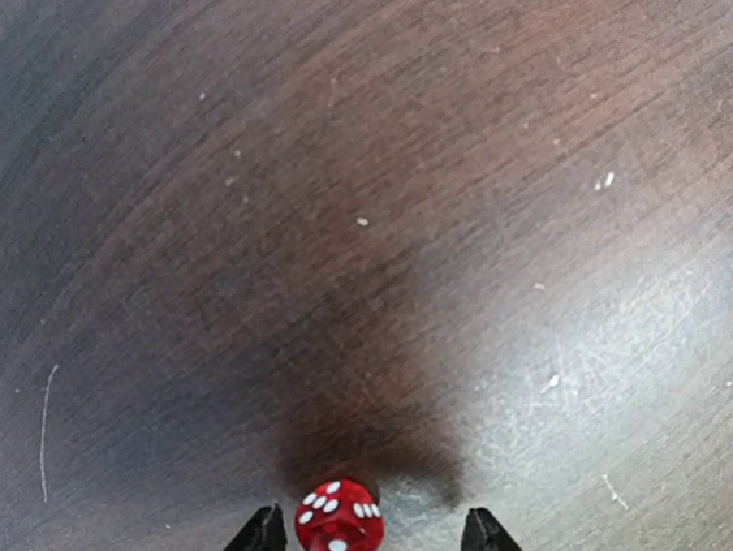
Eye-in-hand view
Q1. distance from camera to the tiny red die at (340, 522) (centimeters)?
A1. About 8.5 cm from the camera.

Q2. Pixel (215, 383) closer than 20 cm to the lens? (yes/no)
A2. Yes.

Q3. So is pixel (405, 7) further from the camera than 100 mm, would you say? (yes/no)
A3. No.

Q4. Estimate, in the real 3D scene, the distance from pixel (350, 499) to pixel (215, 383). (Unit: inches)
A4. Close to 1.6 in.

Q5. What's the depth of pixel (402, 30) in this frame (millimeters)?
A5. It's roughly 82 mm from the lens.

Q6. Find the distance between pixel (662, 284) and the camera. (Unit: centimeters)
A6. Estimated at 8.9 cm.

